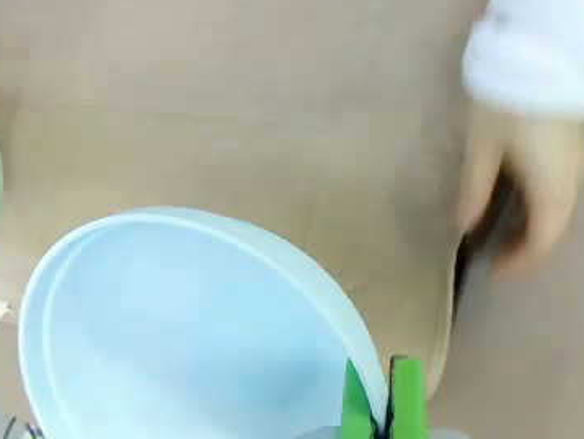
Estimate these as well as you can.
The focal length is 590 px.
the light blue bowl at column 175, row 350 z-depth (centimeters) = 17.5
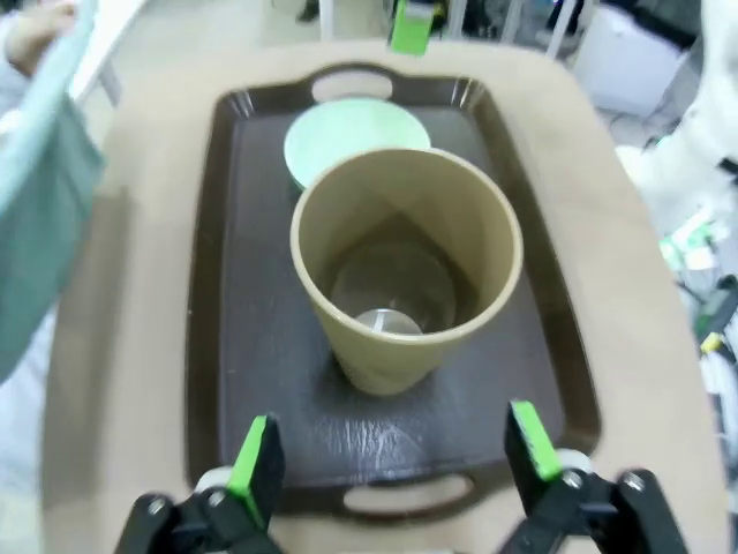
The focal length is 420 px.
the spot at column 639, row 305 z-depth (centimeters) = 32.8
